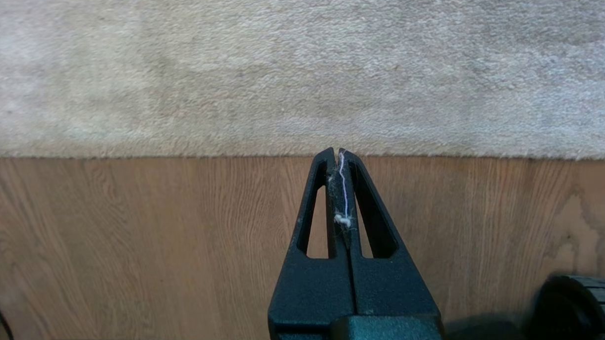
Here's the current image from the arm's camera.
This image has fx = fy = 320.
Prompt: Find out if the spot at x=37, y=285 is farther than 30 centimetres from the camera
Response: Yes

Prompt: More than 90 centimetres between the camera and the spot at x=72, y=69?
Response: No

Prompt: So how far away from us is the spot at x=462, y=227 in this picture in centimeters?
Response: 46.1

